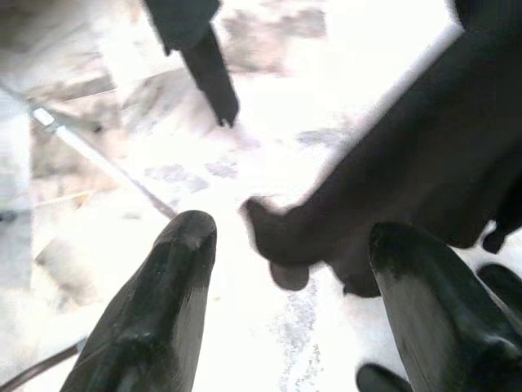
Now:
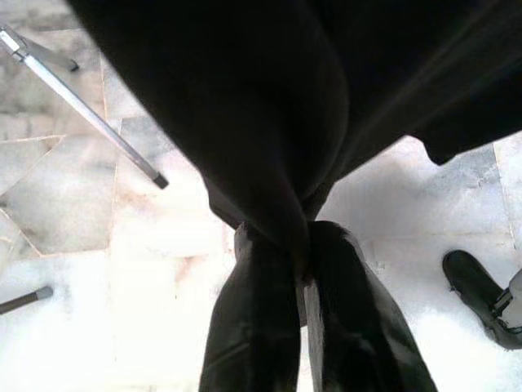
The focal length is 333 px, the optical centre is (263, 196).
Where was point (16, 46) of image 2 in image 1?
[49, 119]
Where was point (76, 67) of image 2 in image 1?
[99, 128]
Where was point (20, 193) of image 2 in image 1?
[56, 250]
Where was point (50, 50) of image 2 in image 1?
[76, 116]
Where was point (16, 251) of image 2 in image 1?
[55, 307]
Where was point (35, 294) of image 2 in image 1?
[75, 347]
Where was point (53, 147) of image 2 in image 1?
[83, 203]
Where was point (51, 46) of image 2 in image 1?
[77, 112]
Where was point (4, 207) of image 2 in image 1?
[42, 265]
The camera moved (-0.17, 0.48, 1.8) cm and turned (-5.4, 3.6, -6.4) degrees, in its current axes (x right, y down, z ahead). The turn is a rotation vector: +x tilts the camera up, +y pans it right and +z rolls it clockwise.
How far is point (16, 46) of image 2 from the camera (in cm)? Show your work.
Same point in image 1: (49, 119)
Lens distortion: small
Corrected for the turn = (49, 119) rotated by (5.4, -3.6, 6.4) degrees = (23, 54)
Parallax in y = 54 − 46 = 8 px, too small to triangulate
Estimated depth ≈ 55.2 cm
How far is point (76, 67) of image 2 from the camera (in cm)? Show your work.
Same point in image 1: (99, 128)
Lens distortion: small
Corrected for the turn = (99, 128) rotated by (5.4, -3.6, 6.4) degrees = (78, 71)
Parallax in y = 71 − 67 = 4 px, too small to triangulate
Estimated depth ≈ 92.7 cm
